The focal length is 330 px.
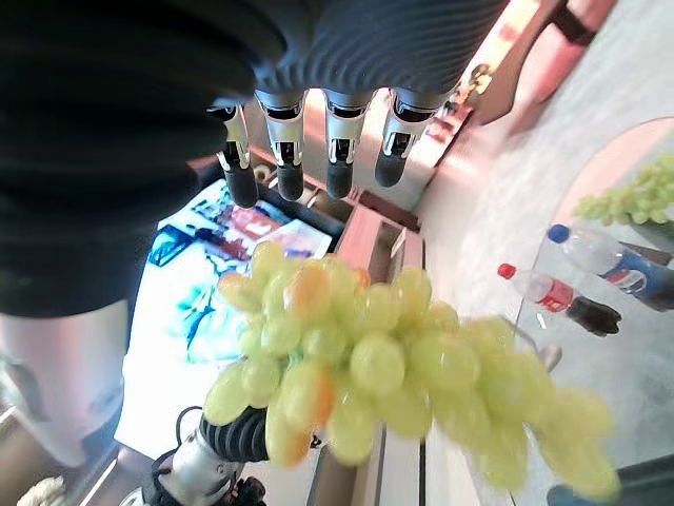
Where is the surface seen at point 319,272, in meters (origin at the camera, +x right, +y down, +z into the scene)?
(-0.001, 0.001, 0.109)

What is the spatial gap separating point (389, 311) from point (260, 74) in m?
0.081

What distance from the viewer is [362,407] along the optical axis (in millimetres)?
108

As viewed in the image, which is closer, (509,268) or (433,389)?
(433,389)

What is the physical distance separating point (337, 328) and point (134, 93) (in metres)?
0.086

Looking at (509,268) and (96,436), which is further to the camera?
(509,268)

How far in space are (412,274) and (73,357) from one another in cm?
10.8

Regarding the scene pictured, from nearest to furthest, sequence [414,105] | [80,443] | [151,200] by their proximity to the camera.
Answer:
[151,200] < [80,443] < [414,105]

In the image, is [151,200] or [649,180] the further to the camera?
[649,180]

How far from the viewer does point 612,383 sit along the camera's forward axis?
55.2cm

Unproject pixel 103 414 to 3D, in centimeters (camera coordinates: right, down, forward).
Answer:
(-5.7, 3.8, 8.6)

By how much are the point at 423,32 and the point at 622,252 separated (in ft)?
2.036

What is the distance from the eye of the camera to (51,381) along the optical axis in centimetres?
6.9

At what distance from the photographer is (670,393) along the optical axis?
0.464 meters

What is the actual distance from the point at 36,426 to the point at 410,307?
109 mm

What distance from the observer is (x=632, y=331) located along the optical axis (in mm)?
558

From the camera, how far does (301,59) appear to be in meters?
0.075

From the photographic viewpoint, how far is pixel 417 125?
134mm

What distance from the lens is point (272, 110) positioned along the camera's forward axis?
0.128m

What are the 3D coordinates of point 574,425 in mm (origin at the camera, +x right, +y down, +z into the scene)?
(82, 50, 107)

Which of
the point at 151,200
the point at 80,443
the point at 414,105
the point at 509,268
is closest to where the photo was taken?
the point at 151,200

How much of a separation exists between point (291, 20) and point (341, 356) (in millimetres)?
93

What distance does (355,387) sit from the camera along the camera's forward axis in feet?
0.365
